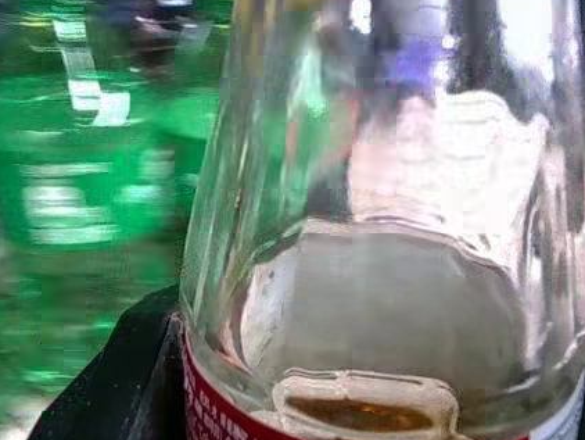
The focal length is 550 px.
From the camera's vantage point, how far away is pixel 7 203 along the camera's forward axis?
18.0 centimetres

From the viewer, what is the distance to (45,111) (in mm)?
183

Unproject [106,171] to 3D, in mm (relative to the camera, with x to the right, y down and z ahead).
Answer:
(-65, -17, 196)

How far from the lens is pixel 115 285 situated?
0.216 m

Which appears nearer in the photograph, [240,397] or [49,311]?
[240,397]

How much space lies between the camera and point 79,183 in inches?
7.55

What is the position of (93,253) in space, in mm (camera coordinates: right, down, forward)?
(-74, 12, 205)

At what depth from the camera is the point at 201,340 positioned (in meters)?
0.062

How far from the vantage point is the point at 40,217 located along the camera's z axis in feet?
0.619

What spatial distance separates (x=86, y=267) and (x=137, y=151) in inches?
1.87

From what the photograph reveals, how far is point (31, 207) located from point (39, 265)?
0.022 meters

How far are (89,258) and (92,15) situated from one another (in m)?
0.084

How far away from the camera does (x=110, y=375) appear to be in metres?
0.066

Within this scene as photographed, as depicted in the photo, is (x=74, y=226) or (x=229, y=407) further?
(x=74, y=226)

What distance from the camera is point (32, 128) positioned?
0.595 feet

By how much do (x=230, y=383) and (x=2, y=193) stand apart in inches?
5.88

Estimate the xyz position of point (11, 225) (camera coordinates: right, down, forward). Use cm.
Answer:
(-9.2, 0.2, 18.3)

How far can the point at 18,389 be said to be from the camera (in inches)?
8.13

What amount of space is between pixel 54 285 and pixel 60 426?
15.6cm
